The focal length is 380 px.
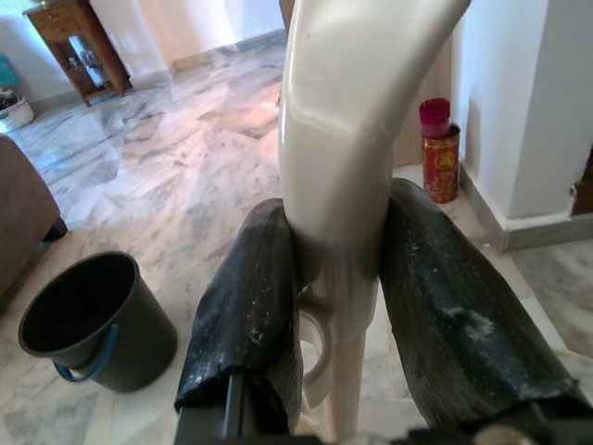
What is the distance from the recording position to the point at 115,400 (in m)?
0.93

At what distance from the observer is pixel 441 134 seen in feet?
3.32

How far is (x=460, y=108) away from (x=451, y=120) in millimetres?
71

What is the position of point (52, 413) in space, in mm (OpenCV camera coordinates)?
(-620, 500, 953)

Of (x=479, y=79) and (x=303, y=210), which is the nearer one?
(x=303, y=210)

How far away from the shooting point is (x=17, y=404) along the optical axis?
1009mm

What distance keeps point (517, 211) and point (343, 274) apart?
96.9 centimetres

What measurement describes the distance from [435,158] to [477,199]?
166mm

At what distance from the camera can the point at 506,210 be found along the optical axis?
91.3 centimetres

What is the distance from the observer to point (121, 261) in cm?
93.5

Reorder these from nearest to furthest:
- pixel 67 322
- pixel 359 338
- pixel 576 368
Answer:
1. pixel 359 338
2. pixel 576 368
3. pixel 67 322

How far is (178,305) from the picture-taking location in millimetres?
1114

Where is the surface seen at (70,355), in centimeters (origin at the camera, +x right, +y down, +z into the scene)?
(-46.1, 28.4, 76.5)

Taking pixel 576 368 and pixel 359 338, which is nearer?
pixel 359 338

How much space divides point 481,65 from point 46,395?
4.563ft

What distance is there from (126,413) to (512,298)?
103.9 centimetres

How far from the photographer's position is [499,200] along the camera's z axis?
36.89 inches

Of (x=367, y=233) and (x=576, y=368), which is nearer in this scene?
(x=367, y=233)

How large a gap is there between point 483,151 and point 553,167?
0.622 feet

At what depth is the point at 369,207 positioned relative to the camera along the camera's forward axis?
70 mm

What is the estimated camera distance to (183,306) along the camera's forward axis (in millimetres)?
1106

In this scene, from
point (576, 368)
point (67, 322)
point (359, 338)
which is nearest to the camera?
point (359, 338)

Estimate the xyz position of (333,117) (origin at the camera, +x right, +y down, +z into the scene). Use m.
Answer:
(0.006, -0.017, 0.063)
